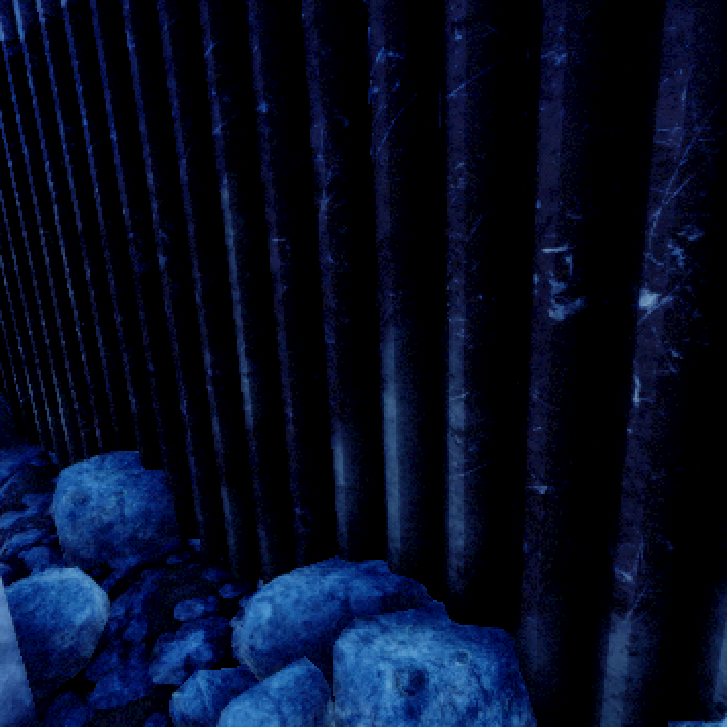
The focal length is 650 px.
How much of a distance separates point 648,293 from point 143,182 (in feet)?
14.3

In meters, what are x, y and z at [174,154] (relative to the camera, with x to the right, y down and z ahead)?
(-1.48, -1.61, 5.23)

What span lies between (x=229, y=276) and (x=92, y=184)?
2123mm

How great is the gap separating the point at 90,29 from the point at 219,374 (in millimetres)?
3086

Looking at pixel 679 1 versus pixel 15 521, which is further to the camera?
pixel 15 521

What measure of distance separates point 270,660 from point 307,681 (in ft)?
1.20

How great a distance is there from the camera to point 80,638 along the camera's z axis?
4.97m

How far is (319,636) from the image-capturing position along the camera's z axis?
404 cm

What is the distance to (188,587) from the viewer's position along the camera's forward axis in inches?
225

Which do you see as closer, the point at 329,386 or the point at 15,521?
the point at 329,386

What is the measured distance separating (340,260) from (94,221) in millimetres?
3450

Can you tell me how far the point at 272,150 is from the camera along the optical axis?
4.22 metres

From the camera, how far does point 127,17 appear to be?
501 cm

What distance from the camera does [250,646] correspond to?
4.08 metres

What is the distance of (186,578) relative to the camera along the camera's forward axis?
230 inches

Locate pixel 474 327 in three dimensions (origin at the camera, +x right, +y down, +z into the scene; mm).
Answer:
(581, -174, 3447)

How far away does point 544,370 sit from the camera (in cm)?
317

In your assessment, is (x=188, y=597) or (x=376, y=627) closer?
(x=376, y=627)

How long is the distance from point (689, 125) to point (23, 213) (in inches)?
276

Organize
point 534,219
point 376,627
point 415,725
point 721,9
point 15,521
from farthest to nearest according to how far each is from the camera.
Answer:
point 15,521
point 376,627
point 415,725
point 534,219
point 721,9

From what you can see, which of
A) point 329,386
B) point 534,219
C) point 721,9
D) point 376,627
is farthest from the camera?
point 329,386

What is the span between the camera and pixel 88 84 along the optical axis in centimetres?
575

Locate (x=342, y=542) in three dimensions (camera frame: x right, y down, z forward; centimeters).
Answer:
(-16, 129, 460)
